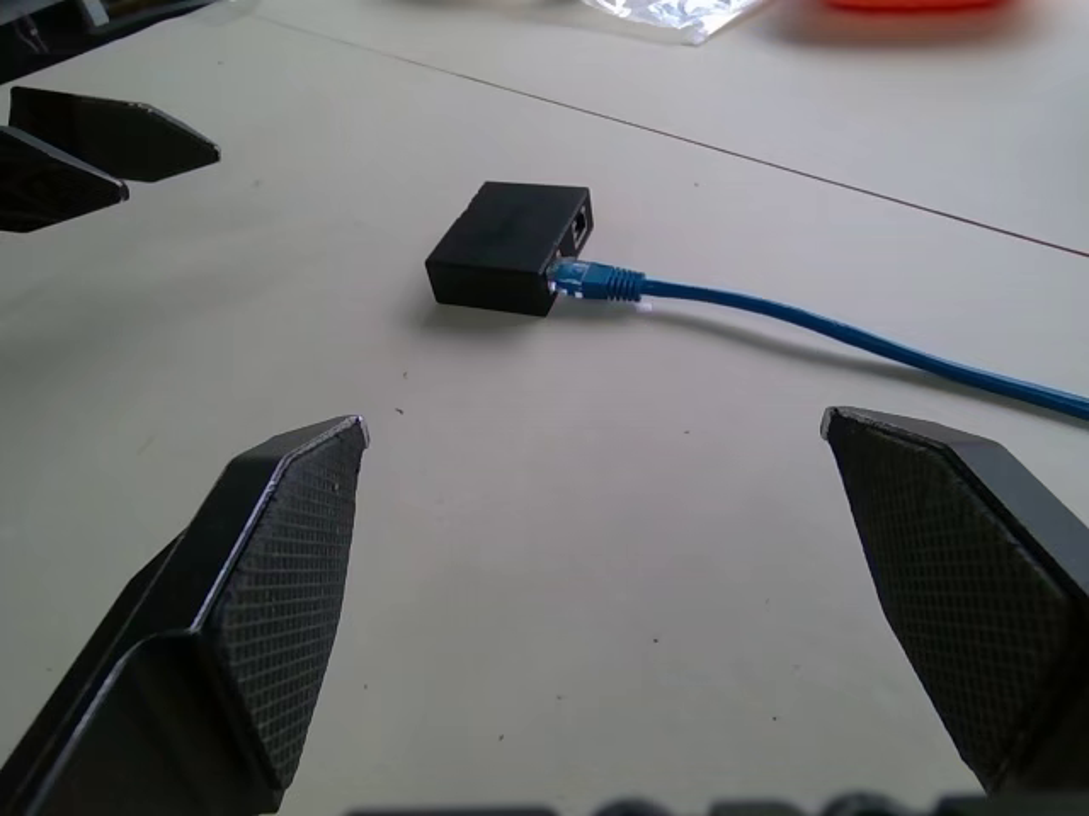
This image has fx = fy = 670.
Operator: Camera distance of the small black box? Report lengths in centimeters. Roughly is fine. Number only.
Robot: 23
Operator: How wide is the small black box from the gripper's point of view? Report lengths in centimeters. Roughly is fine. Number only.
Robot: 5
